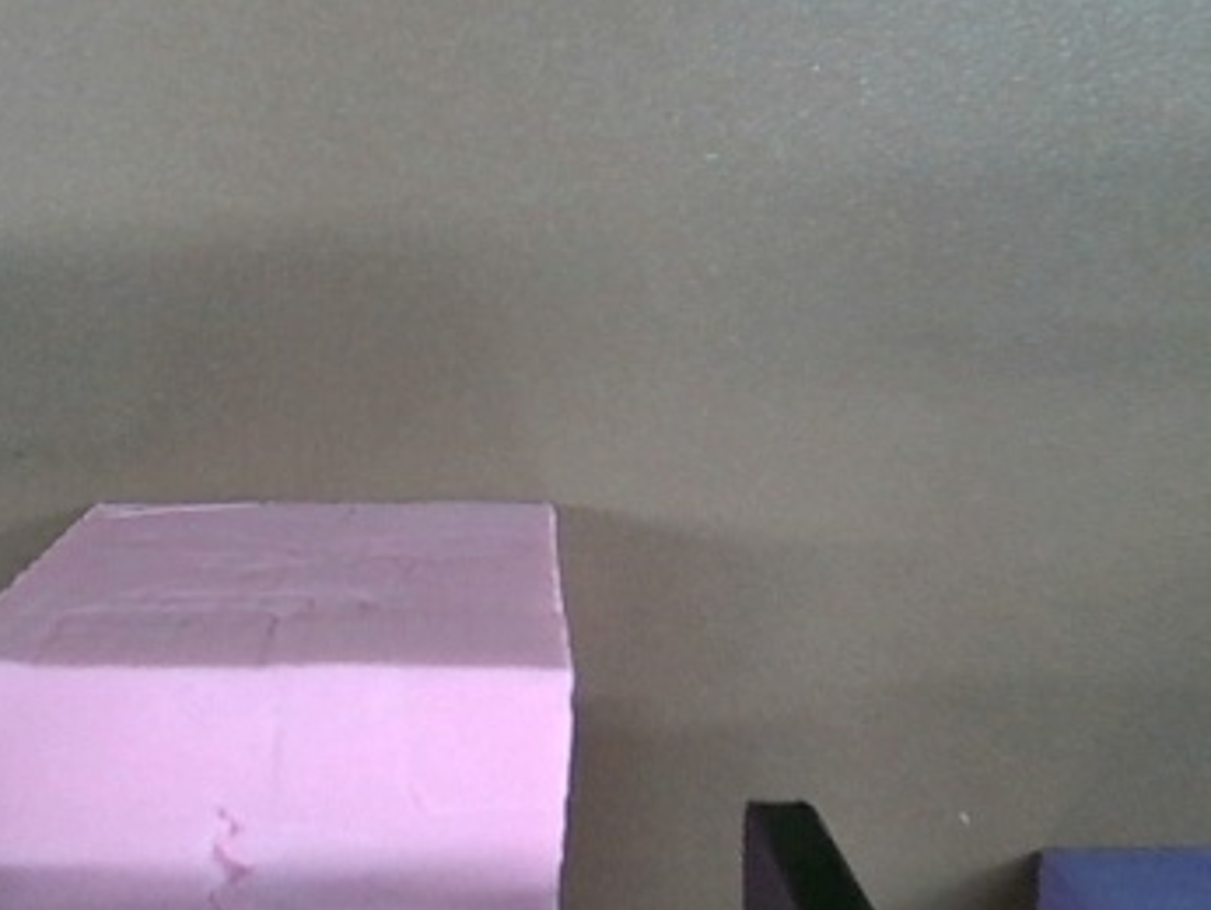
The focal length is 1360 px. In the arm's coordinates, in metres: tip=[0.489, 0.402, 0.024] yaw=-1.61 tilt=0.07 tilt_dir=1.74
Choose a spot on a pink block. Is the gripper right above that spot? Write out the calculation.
Pink block: pixel (253, 841)
Going straight down, the gripper lands at: (346, 831)
Error right in the image ≈ -0.005 m
Error up in the image ≈ 0.015 m
Image right, in the arm's axes = (cos(yaw), sin(yaw)) = (cos(-1.61), sin(-1.61)) = (-0.039, -0.999)
Image up, in the arm's axes = (-sin(yaw), cos(yaw)) = (0.999, -0.039)
Move = error right · image right + error up · image up = -0.005 · (-0.039, -0.999) + 0.015 · (0.999, -0.039) = (0.015, 0.004) m
Goal = tip + move = (0.489, 0.402) + (0.015, 0.004) = (0.504, 0.406) m
Distance to move = √(0.015² + 0.004²) = 0.016 m
Lined up (within 0.02 m)? 0.016 < 0.02, so yes
